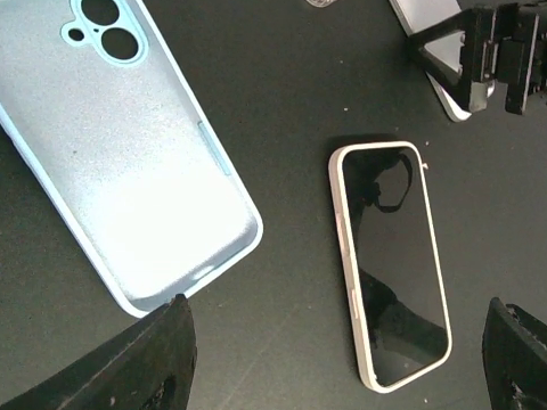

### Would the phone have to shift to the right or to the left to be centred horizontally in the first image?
Left.

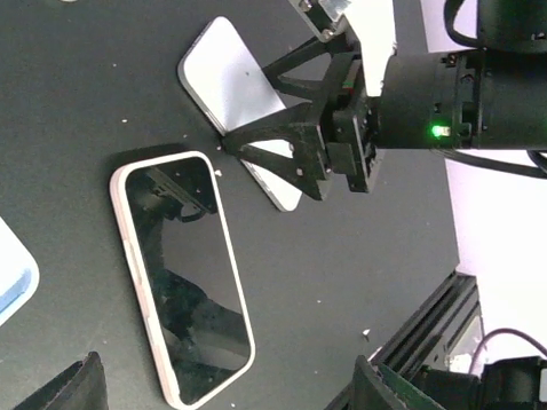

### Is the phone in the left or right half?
Left.

